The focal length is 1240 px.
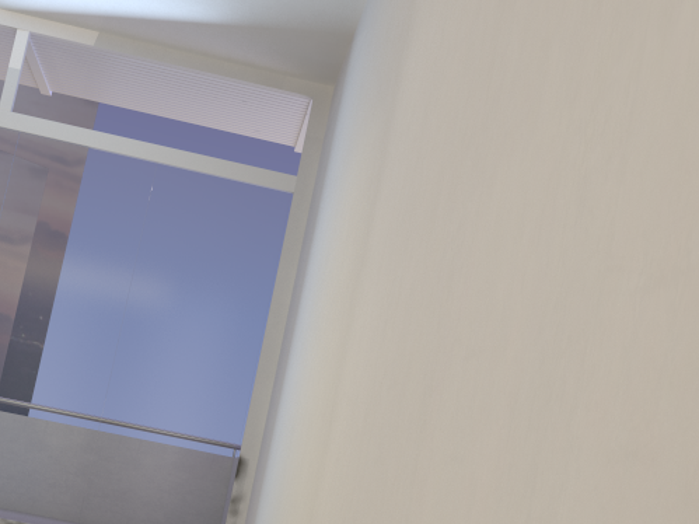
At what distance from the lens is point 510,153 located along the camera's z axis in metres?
2.29

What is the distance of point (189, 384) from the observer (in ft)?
29.1

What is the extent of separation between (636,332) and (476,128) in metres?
1.39

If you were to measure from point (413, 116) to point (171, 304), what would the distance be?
5.30m

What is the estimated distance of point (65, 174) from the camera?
900cm

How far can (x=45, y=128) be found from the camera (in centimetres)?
901

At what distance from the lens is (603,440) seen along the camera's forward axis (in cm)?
141

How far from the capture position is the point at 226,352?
352 inches

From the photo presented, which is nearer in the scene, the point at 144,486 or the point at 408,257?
the point at 408,257

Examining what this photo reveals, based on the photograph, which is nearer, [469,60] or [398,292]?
[469,60]

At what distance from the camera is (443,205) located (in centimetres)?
294

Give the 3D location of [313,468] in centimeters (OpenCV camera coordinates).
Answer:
(-14, 78, 467)

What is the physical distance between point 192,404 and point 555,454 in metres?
7.44

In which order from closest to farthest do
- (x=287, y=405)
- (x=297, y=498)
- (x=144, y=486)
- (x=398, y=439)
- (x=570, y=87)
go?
1. (x=570, y=87)
2. (x=398, y=439)
3. (x=297, y=498)
4. (x=287, y=405)
5. (x=144, y=486)

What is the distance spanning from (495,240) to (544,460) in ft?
2.30

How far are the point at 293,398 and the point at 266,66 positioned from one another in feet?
11.2

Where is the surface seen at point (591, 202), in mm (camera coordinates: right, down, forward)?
(326, -79, 1680)

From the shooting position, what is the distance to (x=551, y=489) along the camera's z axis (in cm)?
156

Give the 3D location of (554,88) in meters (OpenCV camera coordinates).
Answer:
(0.33, -0.28, 2.06)

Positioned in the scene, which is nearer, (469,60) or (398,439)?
(398,439)

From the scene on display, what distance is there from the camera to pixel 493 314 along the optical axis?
2.13m

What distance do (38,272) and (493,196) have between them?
696cm

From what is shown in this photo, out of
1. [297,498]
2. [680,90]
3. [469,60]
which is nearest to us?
[680,90]
